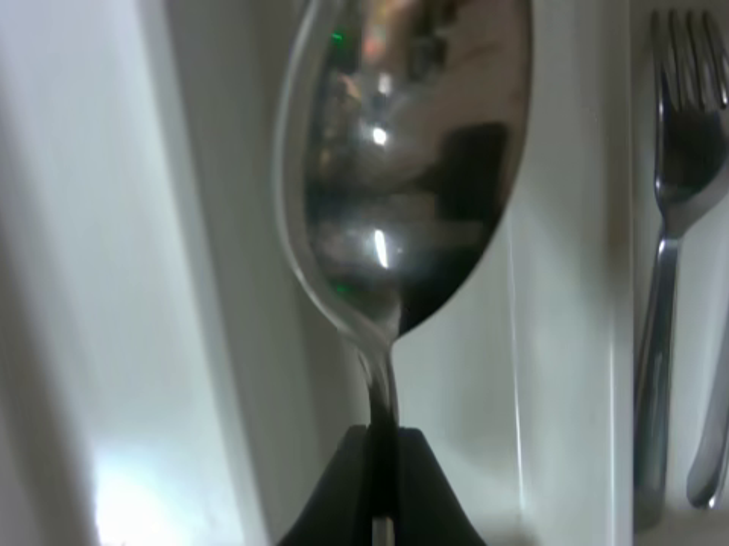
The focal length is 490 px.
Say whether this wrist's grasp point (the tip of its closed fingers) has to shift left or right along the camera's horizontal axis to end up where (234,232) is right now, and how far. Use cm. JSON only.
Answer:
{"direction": "left", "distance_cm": 4.5}

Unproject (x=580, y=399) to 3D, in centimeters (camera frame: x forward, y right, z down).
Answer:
(15.9, 7.1, 4.2)

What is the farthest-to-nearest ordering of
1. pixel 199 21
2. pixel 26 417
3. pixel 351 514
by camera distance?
pixel 26 417 → pixel 199 21 → pixel 351 514

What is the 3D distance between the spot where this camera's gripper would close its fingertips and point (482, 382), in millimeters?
93

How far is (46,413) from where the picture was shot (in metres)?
0.174

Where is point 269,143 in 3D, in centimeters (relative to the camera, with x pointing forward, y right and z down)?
(15.4, -2.9, -4.0)

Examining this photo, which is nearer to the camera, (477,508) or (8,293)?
(8,293)

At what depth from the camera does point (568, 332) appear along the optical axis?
0.160 m

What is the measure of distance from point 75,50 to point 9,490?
148mm

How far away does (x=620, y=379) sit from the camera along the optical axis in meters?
0.147

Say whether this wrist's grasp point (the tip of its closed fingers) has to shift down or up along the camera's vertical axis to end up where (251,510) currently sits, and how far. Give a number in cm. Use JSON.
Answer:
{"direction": "down", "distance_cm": 5.4}

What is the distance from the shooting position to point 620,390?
0.148 metres

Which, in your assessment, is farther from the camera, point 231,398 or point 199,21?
point 231,398

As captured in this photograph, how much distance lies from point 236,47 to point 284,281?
0.073 m

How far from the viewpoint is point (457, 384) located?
0.179m

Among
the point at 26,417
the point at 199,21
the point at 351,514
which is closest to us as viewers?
the point at 351,514

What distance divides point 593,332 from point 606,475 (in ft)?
0.156

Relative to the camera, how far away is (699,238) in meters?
0.168

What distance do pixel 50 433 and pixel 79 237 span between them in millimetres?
71

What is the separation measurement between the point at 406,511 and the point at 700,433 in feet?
0.575

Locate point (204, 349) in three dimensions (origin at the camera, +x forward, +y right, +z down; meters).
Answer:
(0.172, -0.055, 0.027)

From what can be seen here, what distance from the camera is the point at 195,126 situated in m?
0.155

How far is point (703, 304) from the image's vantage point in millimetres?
173

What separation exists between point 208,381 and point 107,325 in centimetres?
3.9

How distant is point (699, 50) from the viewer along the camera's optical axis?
0.153m

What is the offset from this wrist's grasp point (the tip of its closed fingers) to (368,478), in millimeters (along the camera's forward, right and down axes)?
(-21, -3, -4)

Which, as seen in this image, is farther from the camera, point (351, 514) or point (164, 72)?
point (164, 72)
